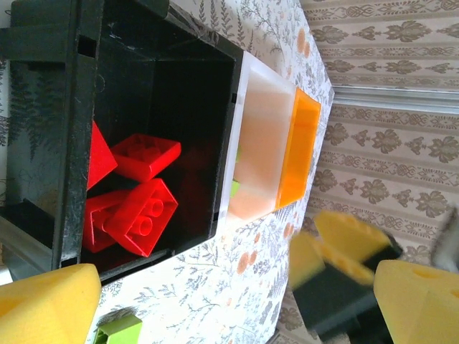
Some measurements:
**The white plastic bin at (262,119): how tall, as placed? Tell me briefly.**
I'd say 8.0 cm.

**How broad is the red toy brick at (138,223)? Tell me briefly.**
Around 5.1 cm, I'd say.

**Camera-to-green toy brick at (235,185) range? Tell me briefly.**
Approximately 32.6 cm.

